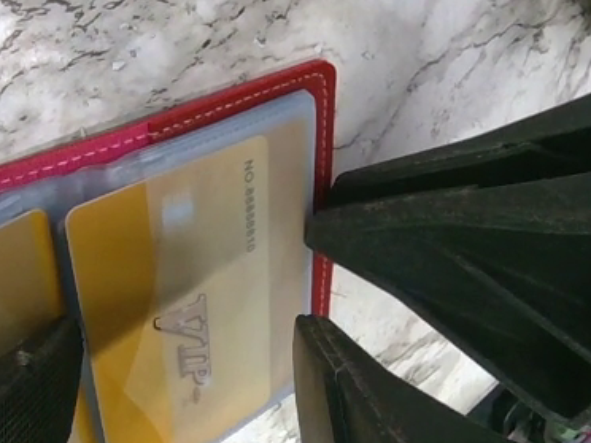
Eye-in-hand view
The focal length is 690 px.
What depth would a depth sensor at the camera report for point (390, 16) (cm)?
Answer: 19.2 cm.
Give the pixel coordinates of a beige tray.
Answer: I can't find the beige tray in this picture.
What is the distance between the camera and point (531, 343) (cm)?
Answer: 17.3 cm.
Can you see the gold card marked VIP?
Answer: Yep.
